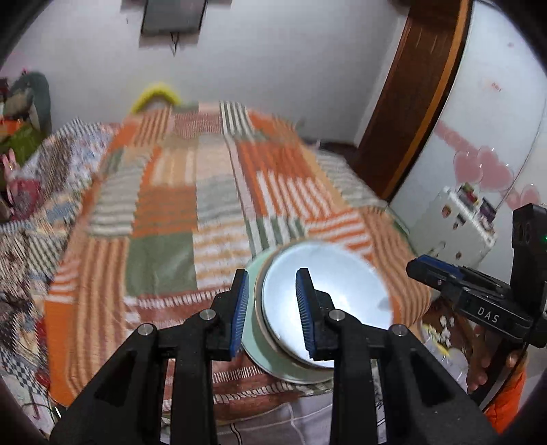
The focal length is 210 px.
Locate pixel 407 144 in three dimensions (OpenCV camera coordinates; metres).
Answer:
(1.274, -0.734, 1.626)

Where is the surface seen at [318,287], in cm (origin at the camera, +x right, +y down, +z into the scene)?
(5.3, 7.9, 23.9)

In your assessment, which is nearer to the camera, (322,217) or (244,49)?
(322,217)

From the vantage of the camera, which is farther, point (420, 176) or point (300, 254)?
point (420, 176)

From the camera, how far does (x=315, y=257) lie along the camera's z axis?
0.242 meters

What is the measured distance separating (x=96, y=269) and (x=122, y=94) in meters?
1.431

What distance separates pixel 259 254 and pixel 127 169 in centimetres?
35.7

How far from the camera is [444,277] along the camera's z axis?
0.131m

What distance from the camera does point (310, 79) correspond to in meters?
1.508

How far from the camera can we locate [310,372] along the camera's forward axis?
7.59 inches

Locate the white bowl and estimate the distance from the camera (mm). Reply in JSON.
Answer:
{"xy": [354, 291], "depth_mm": 228}

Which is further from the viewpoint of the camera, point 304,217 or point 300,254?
point 304,217

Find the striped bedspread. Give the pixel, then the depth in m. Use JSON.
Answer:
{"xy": [191, 219], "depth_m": 0.327}

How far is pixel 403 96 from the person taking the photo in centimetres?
151.7

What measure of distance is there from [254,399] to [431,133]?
1518 millimetres

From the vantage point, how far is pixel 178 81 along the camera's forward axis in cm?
112.0

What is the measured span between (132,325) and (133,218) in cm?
18.2

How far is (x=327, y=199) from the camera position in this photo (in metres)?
0.422

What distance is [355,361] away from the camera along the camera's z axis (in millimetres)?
52
